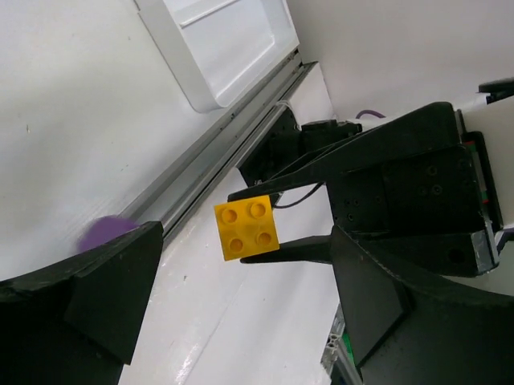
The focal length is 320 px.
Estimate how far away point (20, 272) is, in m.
0.251
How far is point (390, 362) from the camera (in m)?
0.081
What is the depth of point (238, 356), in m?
0.475
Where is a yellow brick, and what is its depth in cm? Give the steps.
Location: (246, 228)
Opposite edges: (240, 200), (252, 255)
Size in the image = √((252 - 240)² + (255 - 200)²) = 56 px
Physical size ≈ 3.1 cm
Depth = focal length × physical size / size in the image = 320 × 3.1 / 56 = 17.7 cm
